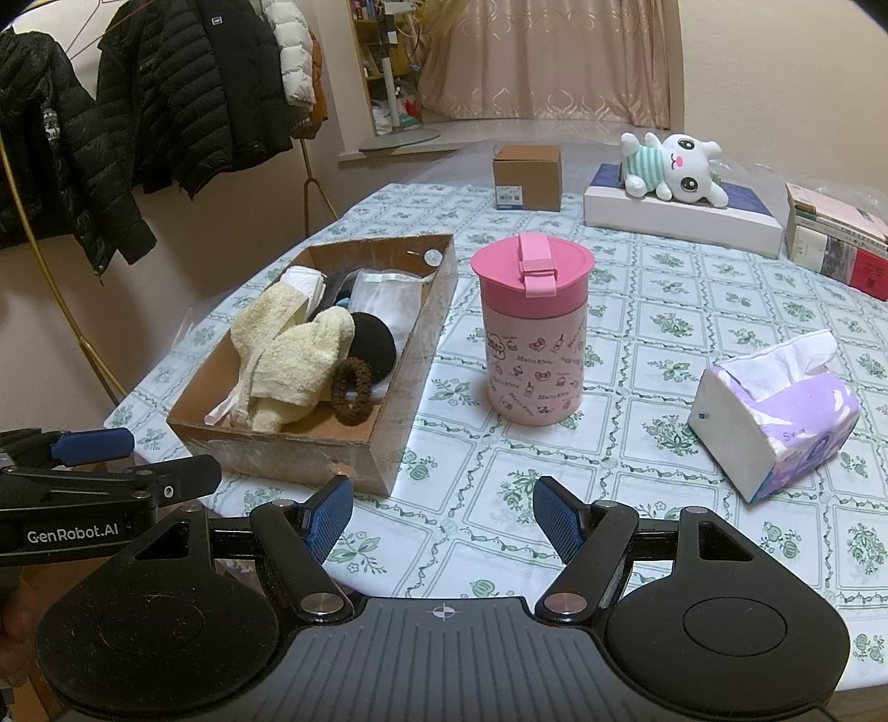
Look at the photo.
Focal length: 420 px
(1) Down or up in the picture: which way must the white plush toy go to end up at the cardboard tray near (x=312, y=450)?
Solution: down
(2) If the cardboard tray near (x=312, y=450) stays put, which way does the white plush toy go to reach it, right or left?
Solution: left
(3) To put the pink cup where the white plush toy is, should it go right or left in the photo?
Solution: right
